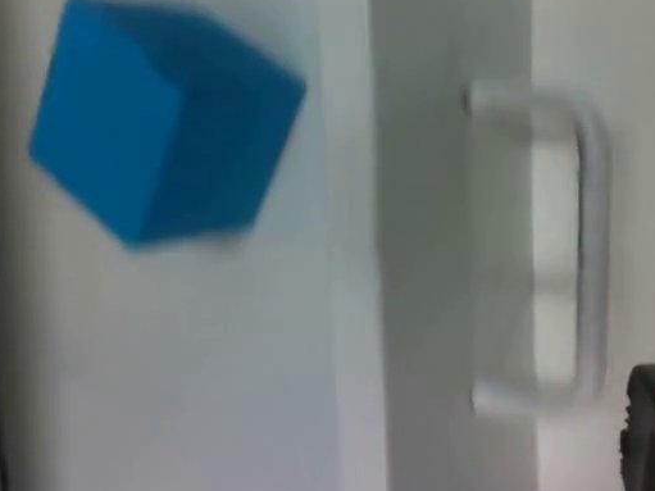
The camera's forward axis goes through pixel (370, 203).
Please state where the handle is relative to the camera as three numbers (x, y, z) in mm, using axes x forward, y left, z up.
(191, -54, -18)
